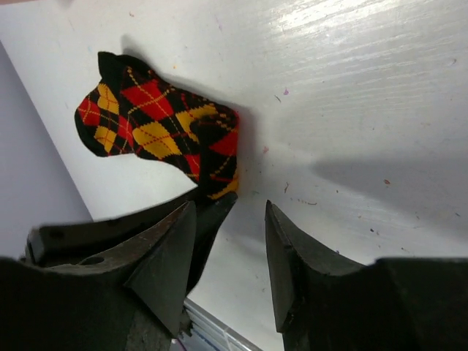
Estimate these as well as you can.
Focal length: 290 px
Q: Which side would I find the sock on relative to my fingers, left or right?
A: Left
Q: How far in the gripper's pointing direction does the sock lie beyond the fingertips?
A: 4.5 in
